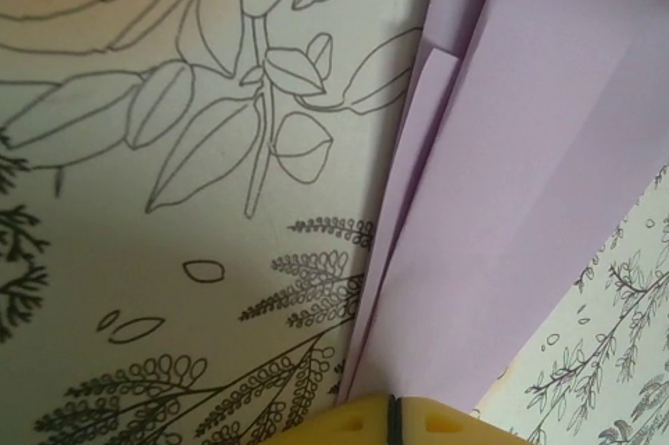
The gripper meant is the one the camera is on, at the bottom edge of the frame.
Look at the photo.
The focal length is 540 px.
Q: How far does the arm still need to advance before the fingertips are even with the lilac paper @ (561, 122)?
A: about 0.024 meters
Q: lateral delta fingertips to the lilac paper @ (561, 122)
A: right by 0.030 meters
Q: Looking at the wrist camera feed, what's the up/down separation between the lilac paper @ (561, 122) and the gripper's pointing line?
A: up by 0.047 meters
